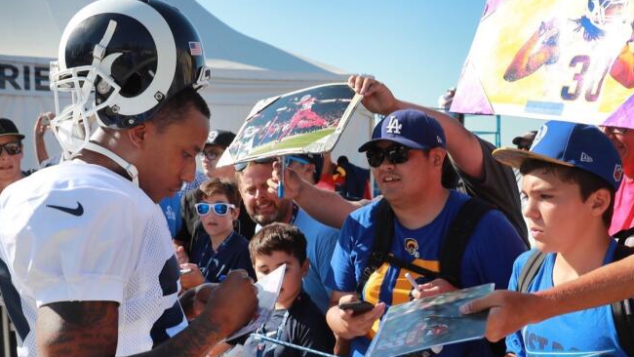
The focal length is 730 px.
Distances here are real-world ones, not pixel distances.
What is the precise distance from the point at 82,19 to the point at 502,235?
1.83 meters

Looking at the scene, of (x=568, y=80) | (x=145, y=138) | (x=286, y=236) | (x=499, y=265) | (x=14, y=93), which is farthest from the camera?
(x=14, y=93)

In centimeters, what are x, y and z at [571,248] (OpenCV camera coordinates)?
(84, 23, 235)

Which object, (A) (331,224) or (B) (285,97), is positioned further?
(A) (331,224)

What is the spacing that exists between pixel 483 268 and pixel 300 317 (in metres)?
0.98

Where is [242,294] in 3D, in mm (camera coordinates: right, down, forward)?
(-198, 309, 1930)

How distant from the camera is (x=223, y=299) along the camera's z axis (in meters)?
1.89

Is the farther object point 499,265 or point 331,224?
point 331,224

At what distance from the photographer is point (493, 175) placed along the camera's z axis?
3.47 m

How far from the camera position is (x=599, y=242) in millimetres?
2349

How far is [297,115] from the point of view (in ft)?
10.4

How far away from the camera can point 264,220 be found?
4.55 m

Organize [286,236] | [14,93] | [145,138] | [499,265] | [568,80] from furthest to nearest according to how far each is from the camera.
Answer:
[14,93] > [286,236] > [499,265] > [568,80] > [145,138]

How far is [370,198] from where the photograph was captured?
21.7 ft

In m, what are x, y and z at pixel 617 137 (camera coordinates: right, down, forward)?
(1.38, -0.19, 3.31)

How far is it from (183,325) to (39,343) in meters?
0.50

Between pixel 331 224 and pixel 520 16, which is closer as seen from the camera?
pixel 520 16

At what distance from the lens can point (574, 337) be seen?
225 cm

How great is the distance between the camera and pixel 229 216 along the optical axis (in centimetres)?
444

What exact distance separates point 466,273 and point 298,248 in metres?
1.02

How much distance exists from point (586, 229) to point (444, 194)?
3.01ft

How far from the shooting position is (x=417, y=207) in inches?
124

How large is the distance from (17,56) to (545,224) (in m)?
12.9
